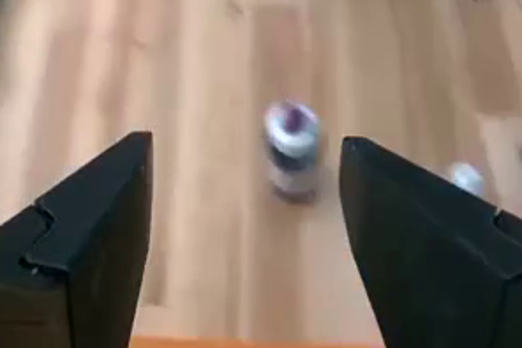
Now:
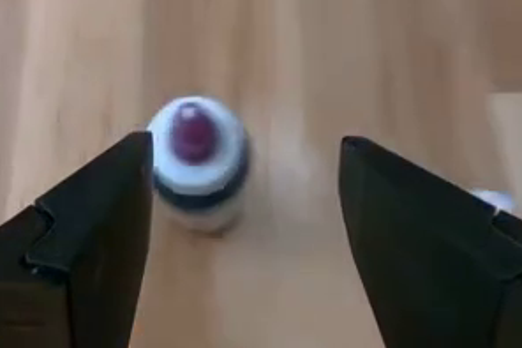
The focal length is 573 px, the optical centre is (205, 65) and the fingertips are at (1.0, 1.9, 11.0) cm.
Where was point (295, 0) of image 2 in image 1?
[350, 64]
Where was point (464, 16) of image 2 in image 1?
[461, 69]
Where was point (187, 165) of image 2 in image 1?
[290, 137]
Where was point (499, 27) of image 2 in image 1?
[485, 75]
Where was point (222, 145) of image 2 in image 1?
[308, 128]
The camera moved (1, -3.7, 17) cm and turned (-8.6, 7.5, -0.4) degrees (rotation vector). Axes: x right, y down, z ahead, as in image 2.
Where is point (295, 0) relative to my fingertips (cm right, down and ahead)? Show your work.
Match in image 1: (350, 64)
Lens distortion: small
Without the rotation = (350, 64) rotated by (8.6, -7.5, 0.4) degrees = (274, -21)
Parallax in x = 274 − 295 = -21 px
Pixels from centre = 274 − 205 = 69 px
Depth = (focal length × move right − pixels from centre × move ahead) ÷ parallax = (573 × 1 − 69 × 17) ÷ (-21) = (573 − 1173) ÷ (-21) = -600 ÷ (-21) = 28.6 cm
Right of the camera = (x − centre x) × depth ÷ focal length = (295 − 205) × 28.6 ÷ 573 = 4.5 cm
Down from the camera = (y − centre y) × depth ÷ focal length = (0 − 65) × 28.6 ÷ 573 = -3.2 cm
Offset = (right, down, depth) − fingertips = (4.5, -3.2, 28.6) − (1.0, 1.9, 11.0) = (3.5, -5.1, 17.6) cm
If I closed now, would that point be between the fingertips? no
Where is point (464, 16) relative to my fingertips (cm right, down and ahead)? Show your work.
Match in image 1: (461, 69)
Lens distortion: small
Without the rotation = (461, 69) rotated by (8.6, -7.5, 0.4) degrees = (378, -14)
Parallax in x = 378 − 464 = -86 px
Pixels from centre = 378 − 205 = 173 px
Depth = (focal length × move right − pixels from centre × move ahead) ÷ parallax = (573 × 1 − 173 × 17) ÷ (-86) = (573 − 2941) ÷ (-86) = -2368 ÷ (-86) = 27.5 cm
Right of the camera = (x − centre x) × depth ÷ focal length = (464 − 205) × 27.5 ÷ 573 = 12.4 cm
Down from the camera = (y − centre y) × depth ÷ focal length = (16 − 65) × 27.5 ÷ 573 = -2.4 cm
Offset = (right, down, depth) − fingertips = (12.4, -2.4, 27.5) − (1.0, 1.9, 11.0) = (11.4, -4.3, 16.5) cm
If I closed now, would that point be between the fingertips? no
